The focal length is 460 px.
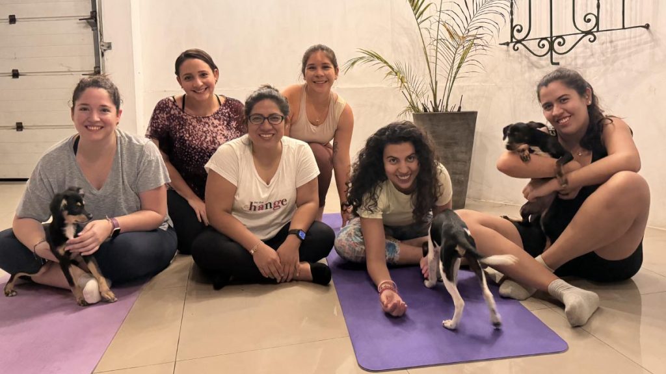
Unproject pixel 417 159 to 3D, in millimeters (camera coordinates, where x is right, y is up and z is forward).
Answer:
(370, 121, 2021)

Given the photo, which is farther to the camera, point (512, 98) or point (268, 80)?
point (268, 80)

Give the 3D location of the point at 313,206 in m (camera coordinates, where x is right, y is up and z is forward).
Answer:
(-0.09, -0.10, 2.25)

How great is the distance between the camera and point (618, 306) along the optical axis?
1844 mm

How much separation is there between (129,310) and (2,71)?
16.6 feet

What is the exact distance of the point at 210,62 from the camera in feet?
8.53

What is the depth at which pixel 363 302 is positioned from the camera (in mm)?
1927

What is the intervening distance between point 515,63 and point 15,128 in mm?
5654

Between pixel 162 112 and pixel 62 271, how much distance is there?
1028 mm

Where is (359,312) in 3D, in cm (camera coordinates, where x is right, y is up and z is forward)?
(10, -50, 183)

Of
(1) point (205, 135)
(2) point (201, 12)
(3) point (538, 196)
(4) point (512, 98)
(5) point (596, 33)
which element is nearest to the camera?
(3) point (538, 196)

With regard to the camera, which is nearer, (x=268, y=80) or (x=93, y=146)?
(x=93, y=146)

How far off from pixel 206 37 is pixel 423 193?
3808mm

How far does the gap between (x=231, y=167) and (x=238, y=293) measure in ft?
1.89

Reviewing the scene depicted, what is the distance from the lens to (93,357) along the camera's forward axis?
5.04 ft

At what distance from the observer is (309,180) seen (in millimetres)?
2225

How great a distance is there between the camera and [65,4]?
210 inches

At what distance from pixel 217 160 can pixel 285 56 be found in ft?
10.4

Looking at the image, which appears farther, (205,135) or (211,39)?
(211,39)

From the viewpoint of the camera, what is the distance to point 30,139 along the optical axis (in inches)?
221

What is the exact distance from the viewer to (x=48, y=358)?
1537 millimetres

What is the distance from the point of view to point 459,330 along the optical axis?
1.67 metres

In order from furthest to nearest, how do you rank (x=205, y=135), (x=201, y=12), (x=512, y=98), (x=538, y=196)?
(x=201, y=12)
(x=512, y=98)
(x=205, y=135)
(x=538, y=196)
